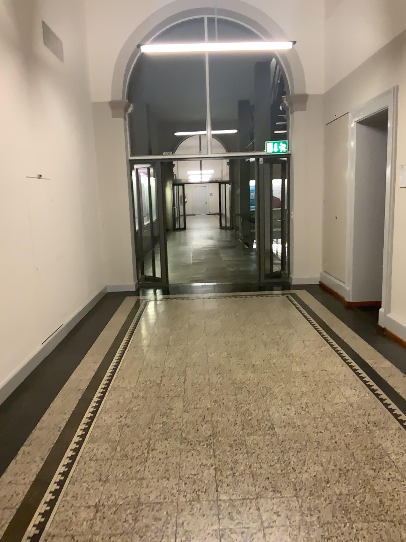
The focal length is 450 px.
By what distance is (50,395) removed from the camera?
3471mm

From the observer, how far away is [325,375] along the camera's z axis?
3.72m

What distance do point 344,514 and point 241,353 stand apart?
2.20 meters

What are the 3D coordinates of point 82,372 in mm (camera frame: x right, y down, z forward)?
(-1039, 933, 3910)

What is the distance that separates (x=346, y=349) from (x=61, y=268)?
3.11 meters

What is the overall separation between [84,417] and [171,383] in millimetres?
777

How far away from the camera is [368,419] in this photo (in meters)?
2.99

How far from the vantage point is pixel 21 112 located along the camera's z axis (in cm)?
402

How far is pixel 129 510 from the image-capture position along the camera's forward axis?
219 cm

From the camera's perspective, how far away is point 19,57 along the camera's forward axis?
4066 millimetres

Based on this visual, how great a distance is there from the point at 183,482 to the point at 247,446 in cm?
49

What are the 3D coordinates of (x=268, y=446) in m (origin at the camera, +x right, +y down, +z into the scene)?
(0.40, 1.09, 2.70)

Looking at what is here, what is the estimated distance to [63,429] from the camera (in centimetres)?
296

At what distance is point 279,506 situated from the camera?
219cm

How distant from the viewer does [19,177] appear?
12.8 ft

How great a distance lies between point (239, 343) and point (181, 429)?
68.8 inches

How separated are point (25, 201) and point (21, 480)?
95.4 inches

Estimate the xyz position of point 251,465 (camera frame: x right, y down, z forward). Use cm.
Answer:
(28, 112, 252)
